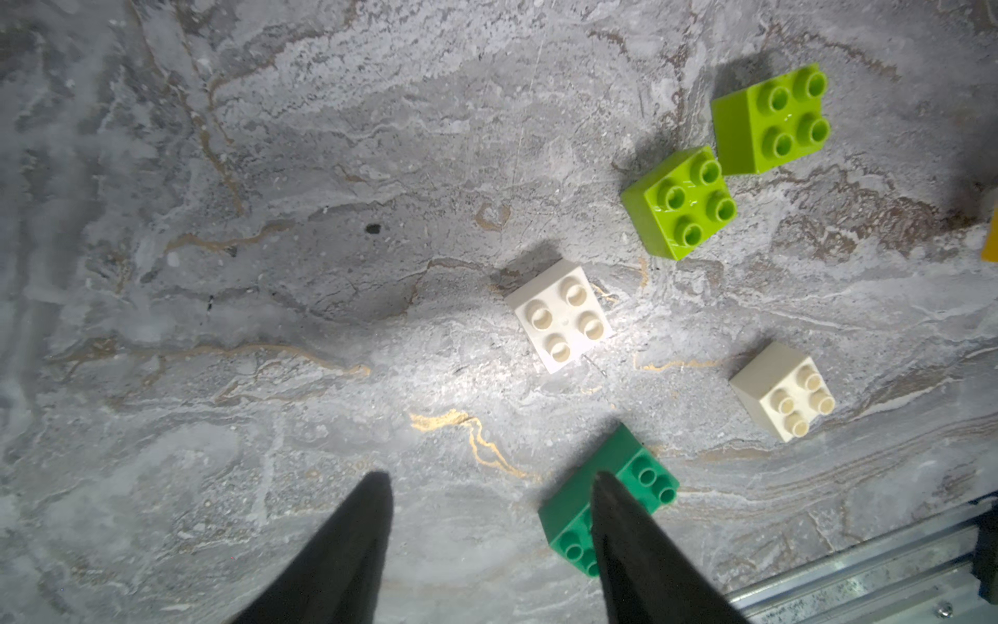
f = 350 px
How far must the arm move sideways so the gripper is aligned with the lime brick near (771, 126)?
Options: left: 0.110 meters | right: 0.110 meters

right: 0.110 meters

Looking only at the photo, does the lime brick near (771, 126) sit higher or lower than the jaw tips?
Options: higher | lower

higher

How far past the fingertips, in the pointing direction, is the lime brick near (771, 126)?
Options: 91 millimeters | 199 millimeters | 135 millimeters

91 millimeters

